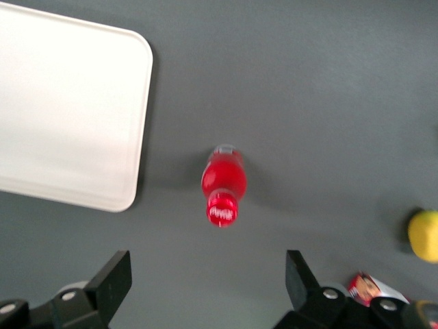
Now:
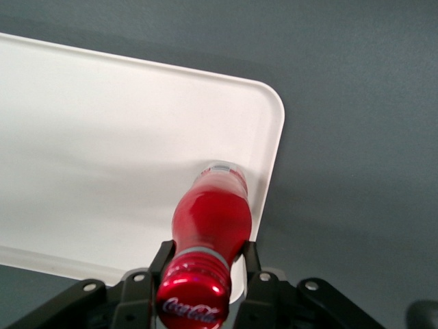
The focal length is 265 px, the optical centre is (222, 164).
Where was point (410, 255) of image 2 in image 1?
[260, 174]
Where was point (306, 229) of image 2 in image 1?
[180, 152]
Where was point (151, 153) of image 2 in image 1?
[58, 90]
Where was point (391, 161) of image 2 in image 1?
[239, 99]
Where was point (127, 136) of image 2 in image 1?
[38, 76]
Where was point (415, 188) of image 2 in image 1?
[258, 121]
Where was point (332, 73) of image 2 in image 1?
[189, 30]
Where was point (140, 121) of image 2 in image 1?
[48, 64]
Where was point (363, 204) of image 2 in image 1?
[221, 133]
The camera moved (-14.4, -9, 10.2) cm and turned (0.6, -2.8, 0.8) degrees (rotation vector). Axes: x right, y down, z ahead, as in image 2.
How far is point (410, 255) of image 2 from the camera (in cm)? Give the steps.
Match in image 1: (260, 174)
Lens distortion: small
Without the rotation = (260, 174) rotated by (-0.6, 2.8, -0.8) degrees = (273, 176)
Disparity in x = 273 - 410 = -137 px
Pixels from centre = 273 - 222 = 51 px
Depth = (focal length * move right - pixels from centre * move ahead) / disparity = (265 * (-14.4) - 51 * 10.2) / (-137) = (-3816 - 520.2) / (-137) = -4336.2 / (-137) = 31.7 cm
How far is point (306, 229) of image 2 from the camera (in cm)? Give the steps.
Match in image 1: (180, 152)
Lens distortion: small
Without the rotation = (180, 152) rotated by (-0.6, 2.8, -0.8) degrees = (193, 155)
Disparity in x = 193 - 306 = -113 px
Pixels from centre = 193 - 222 = -29 px
Depth = (focal length * move right - pixels from centre * move ahead) / disparity = (265 * (-14.4) - (-29) * 10.2) / (-113) = (-3816 - (-295.8)) / (-113) = -3520.2 / (-113) = 31.2 cm
